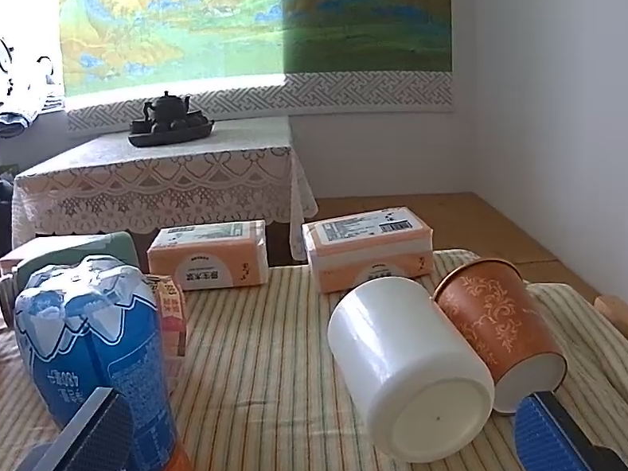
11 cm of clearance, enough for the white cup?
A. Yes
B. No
A
